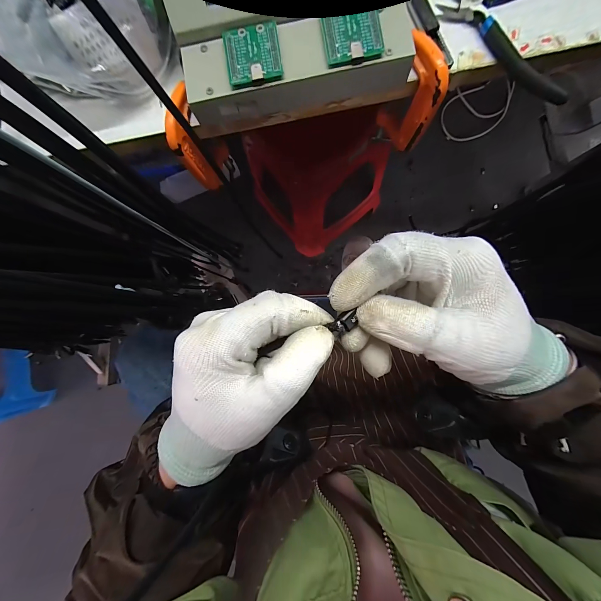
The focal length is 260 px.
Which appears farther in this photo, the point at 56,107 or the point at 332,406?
the point at 332,406

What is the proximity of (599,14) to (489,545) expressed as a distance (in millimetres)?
385

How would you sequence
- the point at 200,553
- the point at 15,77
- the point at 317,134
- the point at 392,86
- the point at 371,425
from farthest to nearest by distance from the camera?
the point at 317,134
the point at 371,425
the point at 392,86
the point at 200,553
the point at 15,77

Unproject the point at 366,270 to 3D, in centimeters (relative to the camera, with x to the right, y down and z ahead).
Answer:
(2.9, -1.3, 11.4)

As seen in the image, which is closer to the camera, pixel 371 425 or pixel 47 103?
pixel 47 103

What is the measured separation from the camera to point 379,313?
0.384ft

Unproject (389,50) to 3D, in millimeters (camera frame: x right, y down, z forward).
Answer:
(62, -175, 183)

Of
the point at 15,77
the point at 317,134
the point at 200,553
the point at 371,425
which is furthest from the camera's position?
the point at 317,134

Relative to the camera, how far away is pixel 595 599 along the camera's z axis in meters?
0.12

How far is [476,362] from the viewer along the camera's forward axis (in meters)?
0.11

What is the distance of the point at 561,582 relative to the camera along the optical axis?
0.442 feet

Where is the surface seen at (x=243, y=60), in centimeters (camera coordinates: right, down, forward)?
(-4.0, -17.1, 18.6)

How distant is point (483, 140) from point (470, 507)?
4.004 feet

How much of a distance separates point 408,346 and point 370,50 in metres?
0.20

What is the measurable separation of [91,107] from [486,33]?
32.9cm

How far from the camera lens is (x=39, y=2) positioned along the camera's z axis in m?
0.19

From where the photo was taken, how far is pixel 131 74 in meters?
0.21

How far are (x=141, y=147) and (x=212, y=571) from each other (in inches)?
13.93

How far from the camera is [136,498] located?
152 mm

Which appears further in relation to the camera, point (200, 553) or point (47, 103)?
point (200, 553)

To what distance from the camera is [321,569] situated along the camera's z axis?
0.494 feet

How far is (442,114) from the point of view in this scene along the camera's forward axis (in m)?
0.96

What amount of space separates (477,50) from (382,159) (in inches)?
23.23
